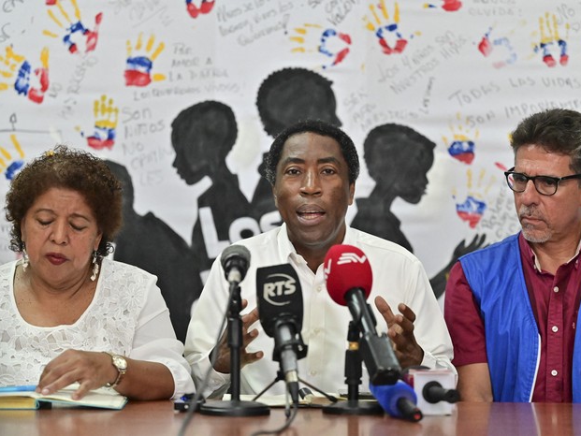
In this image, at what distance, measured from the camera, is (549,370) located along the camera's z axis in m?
3.28

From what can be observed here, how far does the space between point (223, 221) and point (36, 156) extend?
953 millimetres

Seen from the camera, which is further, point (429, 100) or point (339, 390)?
point (429, 100)

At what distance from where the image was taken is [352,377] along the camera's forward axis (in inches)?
84.3

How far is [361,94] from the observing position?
399 centimetres

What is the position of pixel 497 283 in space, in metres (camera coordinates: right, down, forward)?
(0.86, 0.28, 3.44)

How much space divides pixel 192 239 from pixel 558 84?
1.93m

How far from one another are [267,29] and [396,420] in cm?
241

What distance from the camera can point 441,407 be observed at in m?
2.26

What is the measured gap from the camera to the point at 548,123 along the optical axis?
340 cm

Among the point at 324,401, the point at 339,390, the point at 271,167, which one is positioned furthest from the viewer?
the point at 271,167

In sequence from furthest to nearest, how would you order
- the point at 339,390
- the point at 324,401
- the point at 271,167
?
the point at 271,167 > the point at 339,390 > the point at 324,401

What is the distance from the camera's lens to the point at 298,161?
3424 millimetres

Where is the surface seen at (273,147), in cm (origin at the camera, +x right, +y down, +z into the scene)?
(-7, -31, 359)

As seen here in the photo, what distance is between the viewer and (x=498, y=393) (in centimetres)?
335

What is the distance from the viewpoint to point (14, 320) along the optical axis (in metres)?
2.96

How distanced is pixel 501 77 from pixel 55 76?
2162 mm

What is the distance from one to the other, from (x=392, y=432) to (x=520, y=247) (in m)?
1.79

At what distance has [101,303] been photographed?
3085 millimetres

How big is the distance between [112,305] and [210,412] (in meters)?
1.05

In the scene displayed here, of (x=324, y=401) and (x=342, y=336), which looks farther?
(x=342, y=336)

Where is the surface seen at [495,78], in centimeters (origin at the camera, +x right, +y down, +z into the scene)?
(100, -68, 400)

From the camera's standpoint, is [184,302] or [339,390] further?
[184,302]
